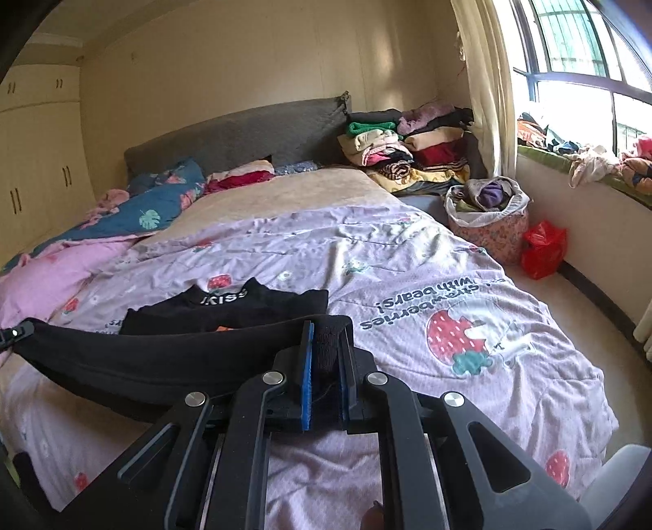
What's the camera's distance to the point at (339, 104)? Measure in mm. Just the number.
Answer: 1821
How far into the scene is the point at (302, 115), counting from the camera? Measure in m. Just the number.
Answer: 1.824
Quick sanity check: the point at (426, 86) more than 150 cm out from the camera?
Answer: Yes
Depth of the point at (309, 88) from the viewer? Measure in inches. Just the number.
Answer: 73.6
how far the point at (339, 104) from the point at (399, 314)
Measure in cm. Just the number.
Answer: 207.4
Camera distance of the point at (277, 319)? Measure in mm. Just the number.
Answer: 372
